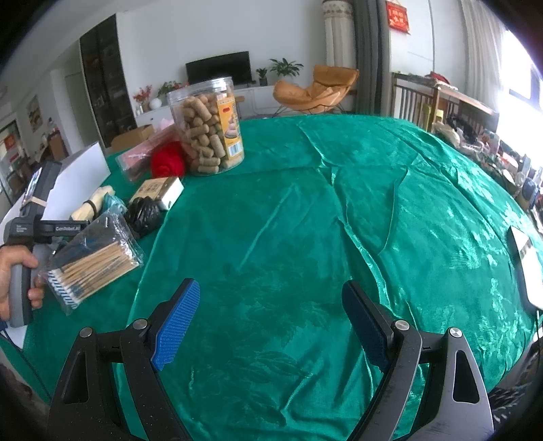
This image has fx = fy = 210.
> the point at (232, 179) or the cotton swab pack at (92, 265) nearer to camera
The cotton swab pack at (92, 265)
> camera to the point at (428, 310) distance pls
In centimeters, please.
About 13.1 cm
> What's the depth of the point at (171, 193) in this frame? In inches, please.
About 10.6 in
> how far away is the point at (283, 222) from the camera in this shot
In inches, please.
About 9.0 in
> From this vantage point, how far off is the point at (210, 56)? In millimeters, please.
About 2006 mm
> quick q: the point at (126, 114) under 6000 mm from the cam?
Yep
